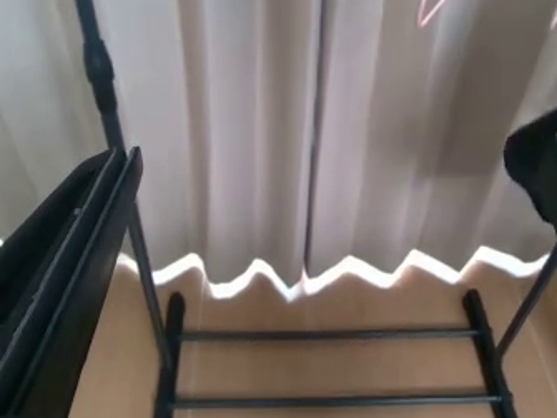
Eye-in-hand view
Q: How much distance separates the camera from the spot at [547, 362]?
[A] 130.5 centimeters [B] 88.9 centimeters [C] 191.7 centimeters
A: A
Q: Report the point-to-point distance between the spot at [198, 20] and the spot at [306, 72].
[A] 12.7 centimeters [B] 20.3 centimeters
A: B
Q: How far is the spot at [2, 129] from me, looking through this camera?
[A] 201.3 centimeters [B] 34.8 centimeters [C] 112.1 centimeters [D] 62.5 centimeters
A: C
